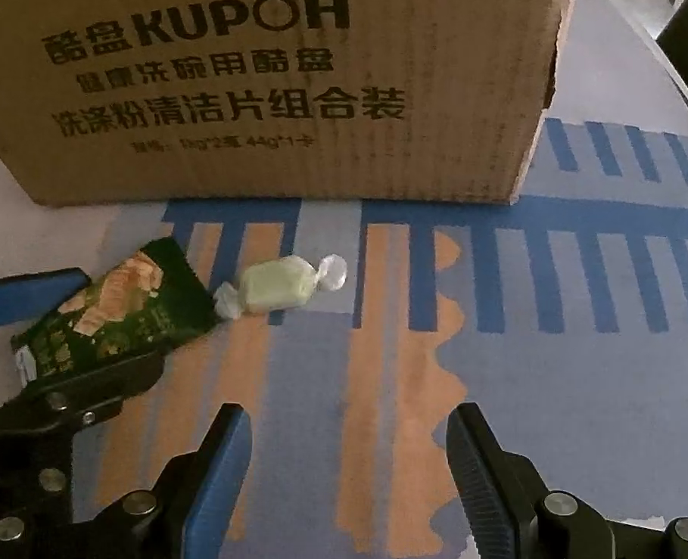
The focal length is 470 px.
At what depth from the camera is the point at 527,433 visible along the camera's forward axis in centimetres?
13.5

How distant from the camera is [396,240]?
177 mm

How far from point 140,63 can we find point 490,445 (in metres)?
0.146

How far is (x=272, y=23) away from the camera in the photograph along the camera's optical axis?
0.115m

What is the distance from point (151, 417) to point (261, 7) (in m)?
0.134

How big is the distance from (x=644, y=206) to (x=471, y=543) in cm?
15.9

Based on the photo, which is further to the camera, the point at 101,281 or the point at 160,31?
the point at 101,281

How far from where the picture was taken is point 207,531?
7.6 cm

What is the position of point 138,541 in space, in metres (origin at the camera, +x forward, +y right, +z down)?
(0.065, -0.035, 0.044)

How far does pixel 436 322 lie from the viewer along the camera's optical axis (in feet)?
0.519

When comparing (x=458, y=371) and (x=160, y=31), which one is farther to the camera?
(x=458, y=371)

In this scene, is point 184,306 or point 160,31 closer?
point 160,31

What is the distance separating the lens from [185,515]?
0.073 metres

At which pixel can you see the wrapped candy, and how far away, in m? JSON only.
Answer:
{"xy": [284, 284], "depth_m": 0.159}

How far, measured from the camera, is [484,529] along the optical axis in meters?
0.082

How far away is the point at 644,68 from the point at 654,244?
15.1 centimetres

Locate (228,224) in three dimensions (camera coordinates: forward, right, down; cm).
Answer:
(18.8, -4.8, -2.3)

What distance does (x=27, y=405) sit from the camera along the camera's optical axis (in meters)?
0.105
